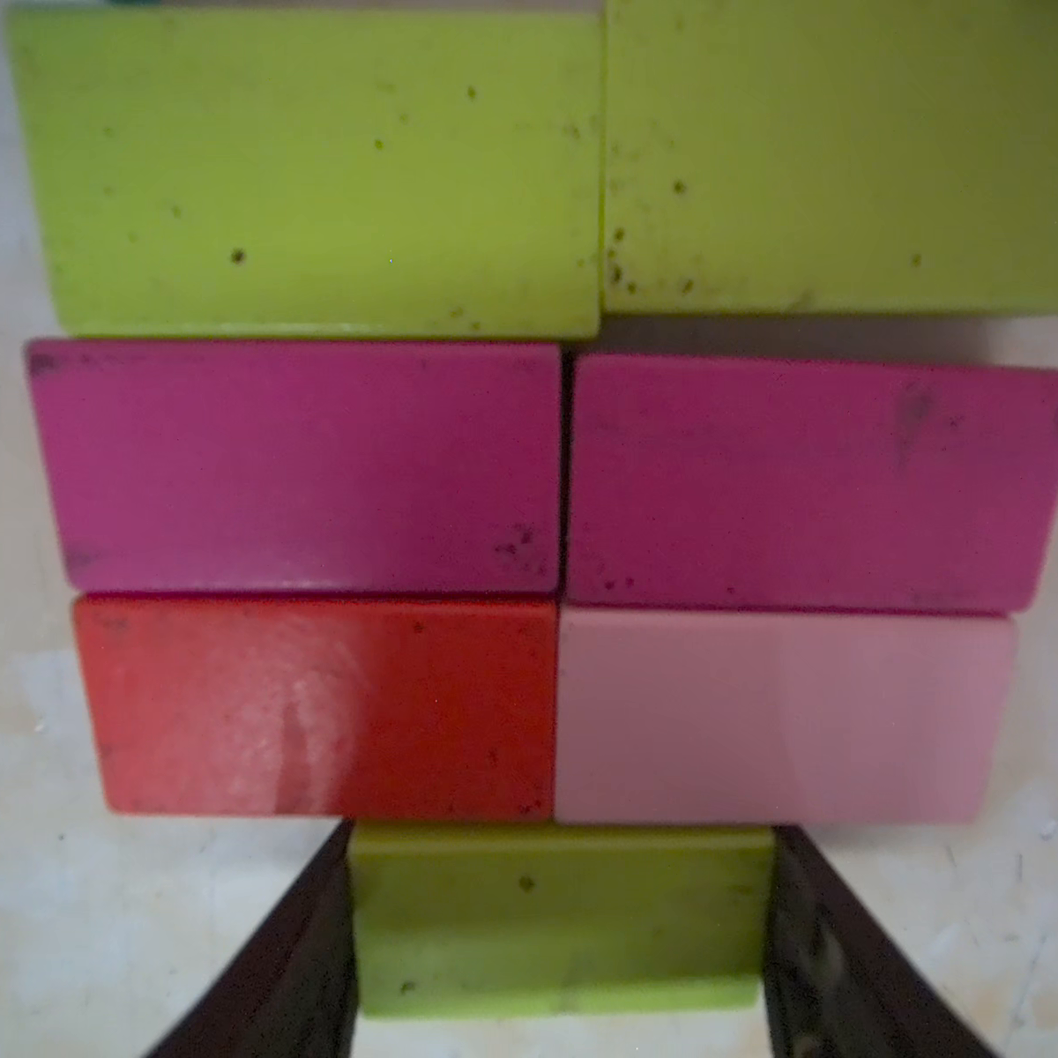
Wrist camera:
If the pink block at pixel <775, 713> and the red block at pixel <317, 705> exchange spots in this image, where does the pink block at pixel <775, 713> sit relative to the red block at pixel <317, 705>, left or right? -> left
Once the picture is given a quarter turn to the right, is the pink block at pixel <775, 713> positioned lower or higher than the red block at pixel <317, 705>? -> lower
